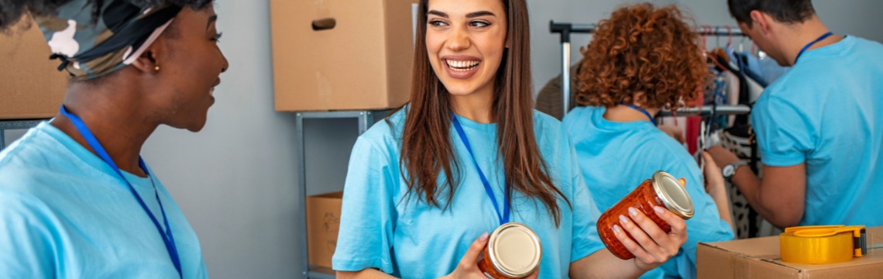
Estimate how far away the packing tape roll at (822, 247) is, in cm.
104.2
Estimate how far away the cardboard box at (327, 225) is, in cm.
214.0
